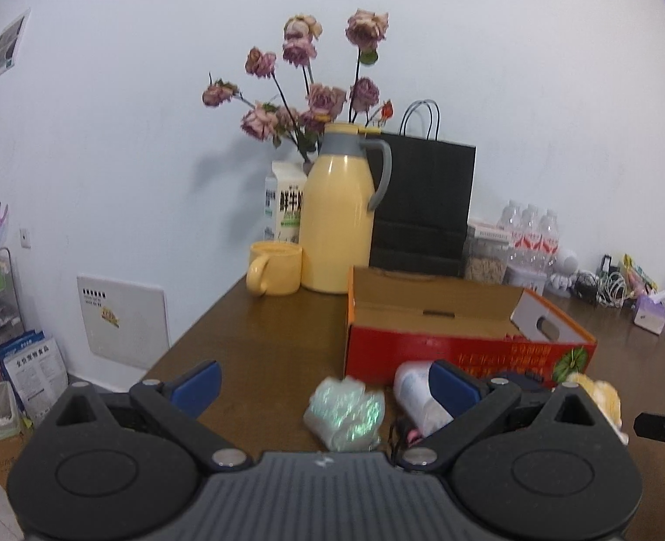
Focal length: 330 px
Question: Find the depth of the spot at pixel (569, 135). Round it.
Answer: 70 cm

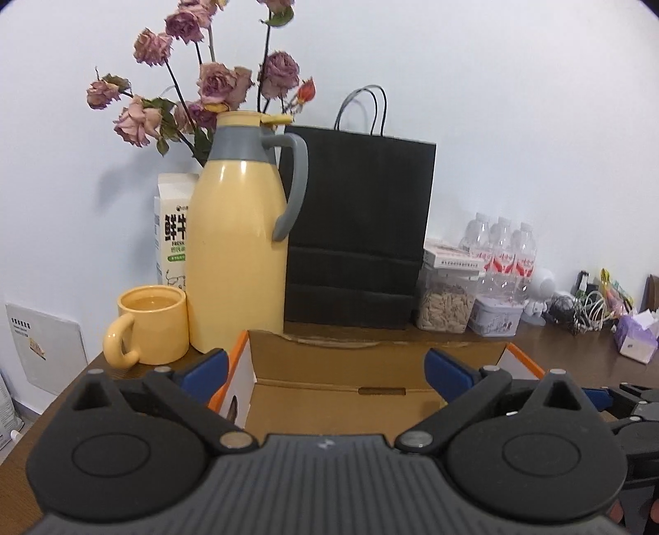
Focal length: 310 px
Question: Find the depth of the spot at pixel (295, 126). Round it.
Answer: 46 cm

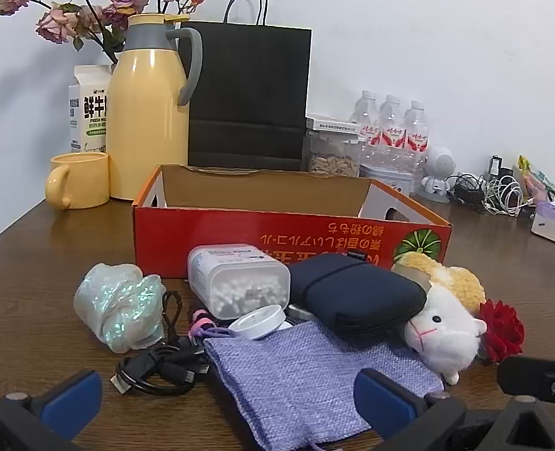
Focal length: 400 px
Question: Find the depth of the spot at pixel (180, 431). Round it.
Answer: 19 cm

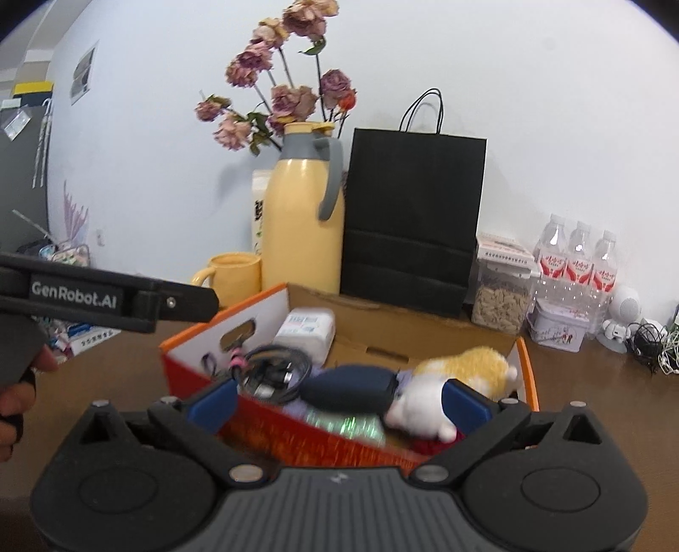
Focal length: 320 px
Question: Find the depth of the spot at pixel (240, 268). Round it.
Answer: 50 cm

